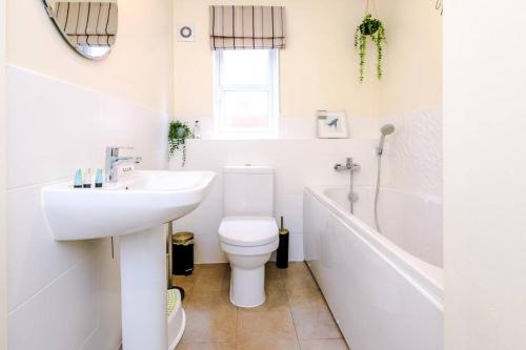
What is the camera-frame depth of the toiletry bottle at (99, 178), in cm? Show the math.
Opposite edges: (100, 168), (98, 187)
Real size across the line of sight ~ 6.7 cm
Size in the image = sqrt((100 - 98)**2 + (187 - 168)**2) = 19 px
Focal length ~ 270 px
Depth = focal length * real size / size in the image = 270 * 6.7 / 19 = 95.2 cm
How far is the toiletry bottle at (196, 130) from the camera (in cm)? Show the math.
Opposite edges: (196, 120), (196, 138)
Real size across the line of sight ~ 16.0 cm
Size in the image = 138 - 120 = 18 px
Depth = focal length * real size / size in the image = 270 * 16.0 / 18 = 240.0 cm
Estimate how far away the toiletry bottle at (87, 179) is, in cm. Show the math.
Opposite edges: (87, 168), (87, 188)
Real size across the line of sight ~ 6.8 cm
Size in the image = 188 - 168 = 20 px
Depth = focal length * real size / size in the image = 270 * 6.8 / 20 = 91.8 cm
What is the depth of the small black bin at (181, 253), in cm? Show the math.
Opposite edges: (183, 231), (183, 275)
Real size across the line of sight ~ 33.9 cm
Size in the image = 275 - 231 = 44 px
Depth = focal length * real size / size in the image = 270 * 33.9 / 44 = 208.0 cm
